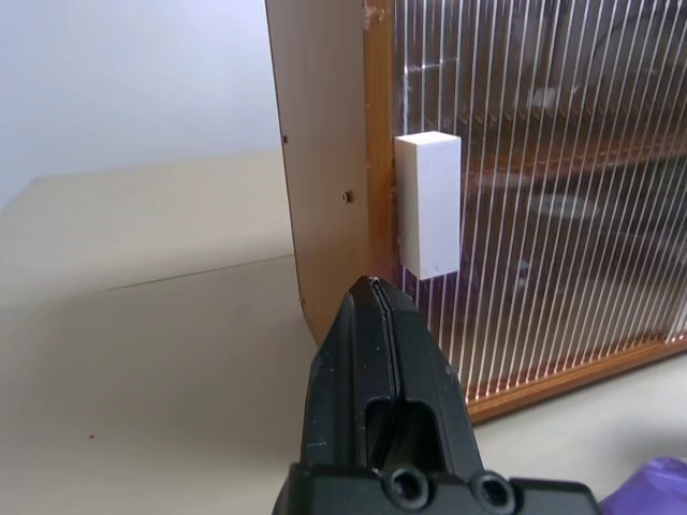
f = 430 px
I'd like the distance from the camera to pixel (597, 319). 0.219m
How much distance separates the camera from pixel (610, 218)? 0.189m
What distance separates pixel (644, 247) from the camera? 0.206m
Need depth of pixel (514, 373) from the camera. 0.215m
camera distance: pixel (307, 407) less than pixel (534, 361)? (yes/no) yes
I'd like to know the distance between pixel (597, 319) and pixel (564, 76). 0.130m
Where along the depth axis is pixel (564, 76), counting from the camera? 0.154m
